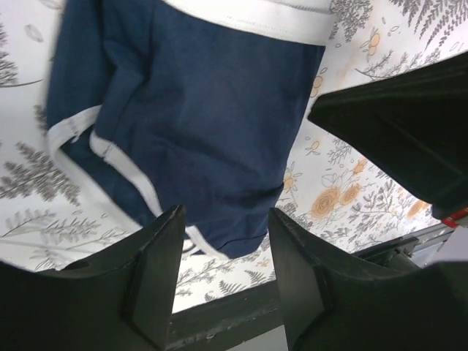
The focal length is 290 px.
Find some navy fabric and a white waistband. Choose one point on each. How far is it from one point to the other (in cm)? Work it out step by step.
Navy fabric: at (203, 99), depth ≈ 15.1 cm
White waistband: at (300, 21), depth ≈ 16.7 cm
Offset in the image plane ≈ 7.4 cm
Depth offset = 16.7 - 15.1 = 1.6 cm
Straight-line distance = √(offset in the image plane² + depth offset²) = √(7.4² + 1.6²) = 7.6 cm
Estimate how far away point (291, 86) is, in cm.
18.3
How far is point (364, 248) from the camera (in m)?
0.45
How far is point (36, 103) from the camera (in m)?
0.13
